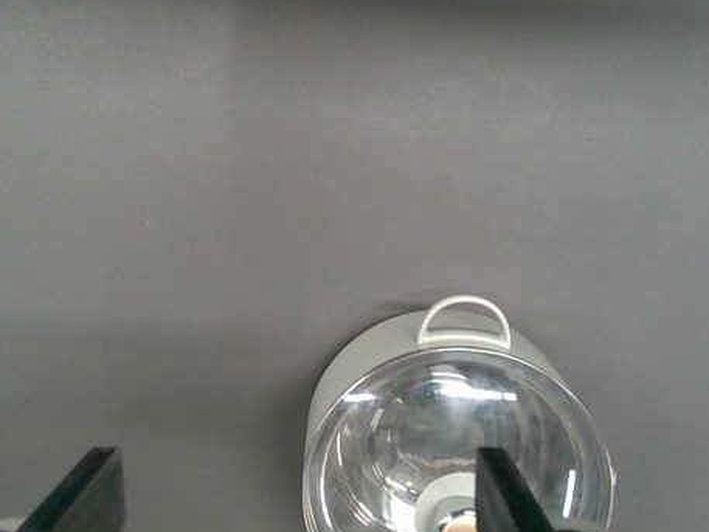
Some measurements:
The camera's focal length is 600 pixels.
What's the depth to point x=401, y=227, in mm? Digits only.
574
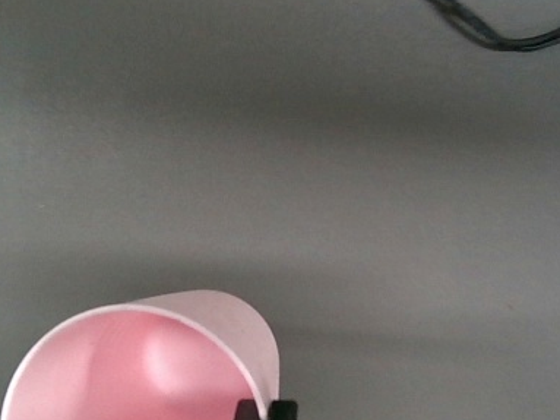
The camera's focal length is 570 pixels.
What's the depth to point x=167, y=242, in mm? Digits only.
386
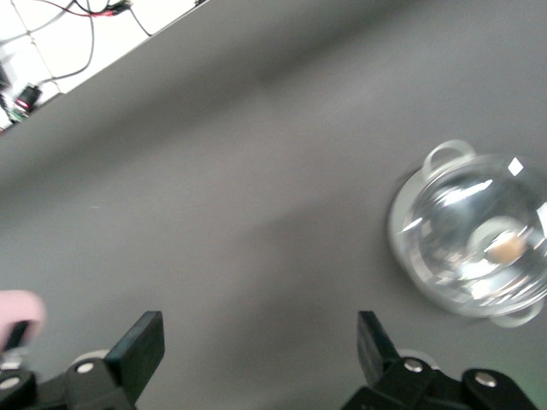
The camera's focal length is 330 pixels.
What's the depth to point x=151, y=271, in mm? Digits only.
732
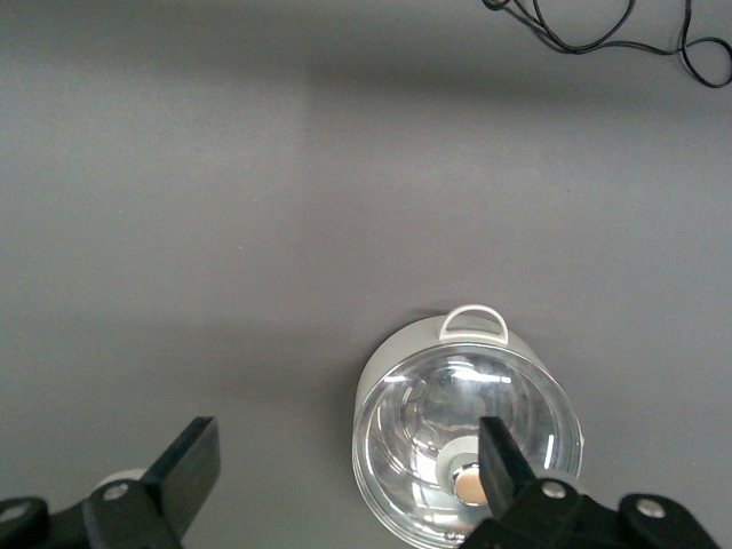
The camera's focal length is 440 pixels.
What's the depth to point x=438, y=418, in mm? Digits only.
577
